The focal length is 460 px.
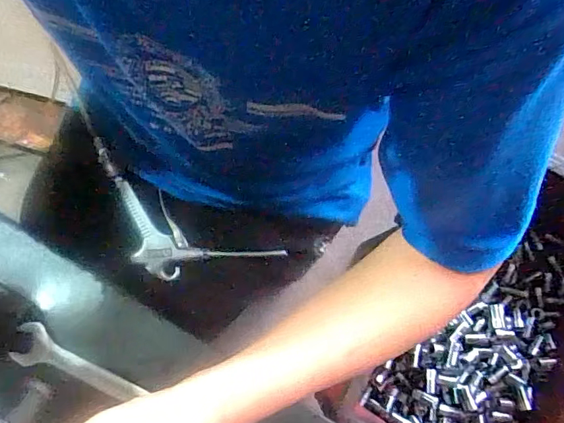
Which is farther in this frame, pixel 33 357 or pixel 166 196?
pixel 166 196

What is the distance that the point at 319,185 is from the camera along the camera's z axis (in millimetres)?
510

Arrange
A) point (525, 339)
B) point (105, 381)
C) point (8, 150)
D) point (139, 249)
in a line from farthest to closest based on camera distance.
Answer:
point (8, 150) > point (525, 339) > point (139, 249) > point (105, 381)

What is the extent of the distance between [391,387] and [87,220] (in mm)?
402

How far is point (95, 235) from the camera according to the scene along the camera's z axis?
0.513 metres

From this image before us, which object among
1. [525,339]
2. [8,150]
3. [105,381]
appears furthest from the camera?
[8,150]

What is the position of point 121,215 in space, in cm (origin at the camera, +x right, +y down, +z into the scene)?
(-18.2, 0.4, 51.3)

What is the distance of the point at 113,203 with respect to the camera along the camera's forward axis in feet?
1.684

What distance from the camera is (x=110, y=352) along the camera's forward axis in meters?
0.372

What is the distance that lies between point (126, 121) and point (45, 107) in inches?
29.18

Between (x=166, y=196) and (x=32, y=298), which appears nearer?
(x=32, y=298)

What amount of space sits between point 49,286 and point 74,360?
6.9 centimetres

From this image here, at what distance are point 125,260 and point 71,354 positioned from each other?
0.515ft

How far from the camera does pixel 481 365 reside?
1.743 ft

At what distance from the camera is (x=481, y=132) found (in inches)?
9.41

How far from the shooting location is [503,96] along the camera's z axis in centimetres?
22.3

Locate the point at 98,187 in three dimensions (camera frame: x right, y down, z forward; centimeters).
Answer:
(-21.0, -2.7, 51.6)

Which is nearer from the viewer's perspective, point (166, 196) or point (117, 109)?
point (117, 109)

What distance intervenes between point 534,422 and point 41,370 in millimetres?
516

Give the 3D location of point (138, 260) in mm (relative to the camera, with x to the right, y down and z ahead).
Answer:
(-162, 55, 512)

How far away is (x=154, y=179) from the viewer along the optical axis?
0.509 metres

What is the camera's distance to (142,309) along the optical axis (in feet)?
1.271

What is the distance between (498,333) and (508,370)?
0.055 meters
